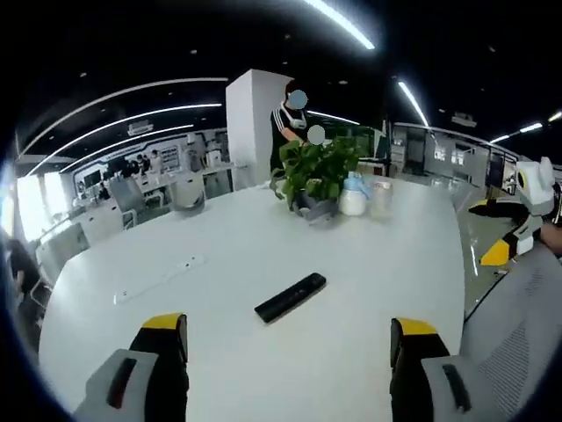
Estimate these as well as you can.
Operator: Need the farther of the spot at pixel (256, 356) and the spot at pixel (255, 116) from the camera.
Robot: The spot at pixel (255, 116).
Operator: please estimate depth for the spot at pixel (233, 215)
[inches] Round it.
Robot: 28 inches.
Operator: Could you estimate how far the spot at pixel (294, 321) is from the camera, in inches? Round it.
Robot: 11 inches.
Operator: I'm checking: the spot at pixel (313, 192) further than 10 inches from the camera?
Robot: Yep.
